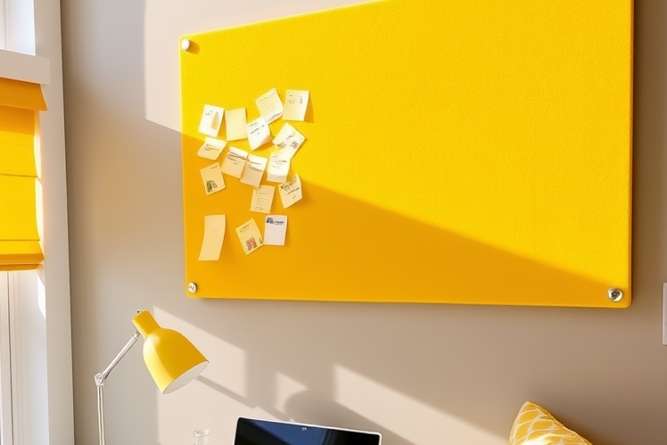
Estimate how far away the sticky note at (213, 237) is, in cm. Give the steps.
Edges: (216, 214), (209, 260)
Physical span ≈ 11.4 cm
Span in pixels = sqrt((216 - 209)^2 + (260 - 214)^2) = 47 px
Focal length ≈ 960 px
Depth = focal length * physical span / span in pixels = 960 * 11.4 / 47 = 232.9 cm
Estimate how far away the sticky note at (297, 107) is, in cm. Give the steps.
Edges: (294, 89), (294, 121)
Physical span ≈ 7.3 cm
Span in pixels = 121 - 89 = 32 px
Depth = focal length * physical span / span in pixels = 960 * 7.3 / 32 = 219.0 cm
